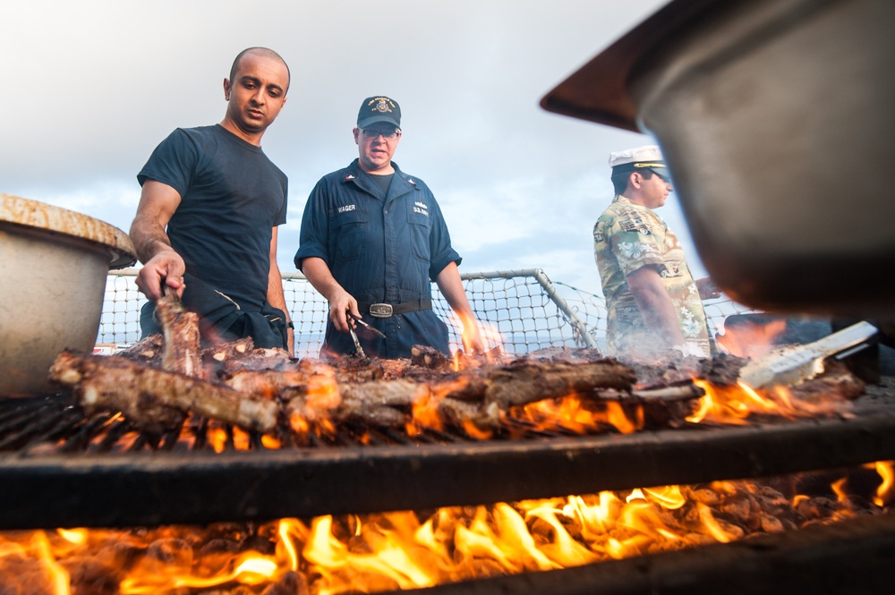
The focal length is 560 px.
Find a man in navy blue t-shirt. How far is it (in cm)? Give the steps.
Location: (218, 214)
Edges: (208, 343), (240, 53)
Span in pixels = sqrt((240 - 208)^2 + (343 - 53)^2) = 292 px
Real span ≈ 100.7 cm
Depth = focal length * real span / span in pixels = 560 * 100.7 / 292 = 193.1 cm
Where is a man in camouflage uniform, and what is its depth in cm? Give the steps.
Location: (647, 267)
Edges: (626, 150), (661, 356)
Span in pixels = sqrt((661 - 626)^2 + (356 - 150)^2) = 209 px
Real span ≈ 84.6 cm
Depth = focal length * real span / span in pixels = 560 * 84.6 / 209 = 226.7 cm
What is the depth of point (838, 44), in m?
0.699
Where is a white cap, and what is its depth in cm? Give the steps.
Location: (639, 159)
Edges: (609, 158), (664, 160)
Span in pixels = sqrt((664 - 609)^2 + (160 - 158)^2) = 55 px
Real span ≈ 23.8 cm
Depth = focal length * real span / span in pixels = 560 * 23.8 / 55 = 242.3 cm
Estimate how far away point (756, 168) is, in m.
0.748
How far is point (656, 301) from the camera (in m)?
2.148
